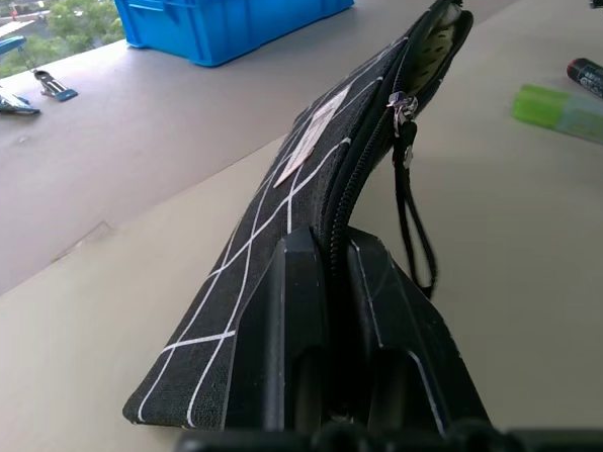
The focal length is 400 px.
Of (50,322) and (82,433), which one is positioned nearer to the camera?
(82,433)

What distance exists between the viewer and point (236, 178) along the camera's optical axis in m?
0.266

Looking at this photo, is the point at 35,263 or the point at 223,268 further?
the point at 35,263

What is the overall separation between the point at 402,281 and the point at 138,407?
123 mm

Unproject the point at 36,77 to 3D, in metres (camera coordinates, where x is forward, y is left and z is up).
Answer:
(0.406, 0.280, 0.158)

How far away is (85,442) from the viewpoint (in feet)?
0.492

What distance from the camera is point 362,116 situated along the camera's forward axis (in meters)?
0.110

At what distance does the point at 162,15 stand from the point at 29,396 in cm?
43.2

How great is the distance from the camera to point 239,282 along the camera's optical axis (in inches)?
5.56

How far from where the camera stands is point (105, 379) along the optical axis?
167mm

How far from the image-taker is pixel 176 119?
346 mm

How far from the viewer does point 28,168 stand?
0.305m

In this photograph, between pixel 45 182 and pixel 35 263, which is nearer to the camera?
pixel 35 263

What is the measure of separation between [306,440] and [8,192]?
317mm

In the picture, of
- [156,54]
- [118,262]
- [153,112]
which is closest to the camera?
[118,262]

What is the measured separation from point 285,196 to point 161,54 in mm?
449

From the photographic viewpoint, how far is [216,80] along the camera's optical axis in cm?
41.8

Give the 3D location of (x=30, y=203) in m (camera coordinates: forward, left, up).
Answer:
(0.266, 0.186, 0.015)

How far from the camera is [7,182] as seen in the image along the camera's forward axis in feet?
0.951

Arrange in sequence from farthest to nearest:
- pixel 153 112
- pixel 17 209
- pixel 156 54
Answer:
pixel 156 54
pixel 153 112
pixel 17 209

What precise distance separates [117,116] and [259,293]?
35.4 centimetres

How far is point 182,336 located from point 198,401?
0.039m

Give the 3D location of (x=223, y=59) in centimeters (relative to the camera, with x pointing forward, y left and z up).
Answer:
(44.7, 8.9, 19.1)
